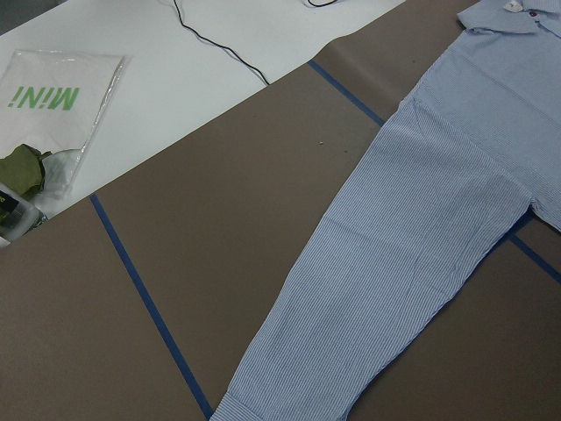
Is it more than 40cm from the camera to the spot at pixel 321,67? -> yes
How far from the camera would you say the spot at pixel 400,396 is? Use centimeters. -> 42.4cm
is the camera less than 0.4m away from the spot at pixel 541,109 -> no
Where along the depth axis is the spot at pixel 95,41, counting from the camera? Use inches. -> 36.6in
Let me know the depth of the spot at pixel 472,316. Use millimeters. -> 452mm
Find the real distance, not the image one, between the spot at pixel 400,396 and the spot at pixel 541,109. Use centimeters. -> 43.7cm
